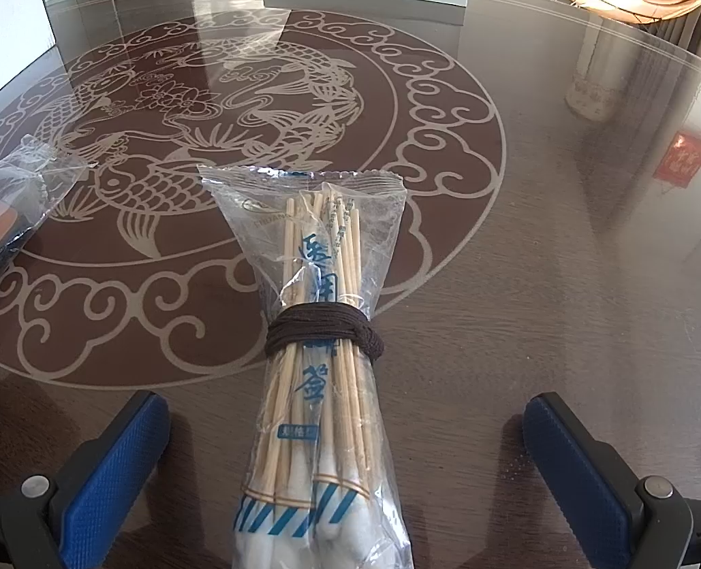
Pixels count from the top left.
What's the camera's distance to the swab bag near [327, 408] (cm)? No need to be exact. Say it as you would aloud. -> Eight centimetres.
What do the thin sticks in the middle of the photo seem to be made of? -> Wood or bamboo
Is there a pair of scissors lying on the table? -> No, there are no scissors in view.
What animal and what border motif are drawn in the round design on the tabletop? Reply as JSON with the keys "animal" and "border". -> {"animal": "fish", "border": "curling cloud-like scrolls"}
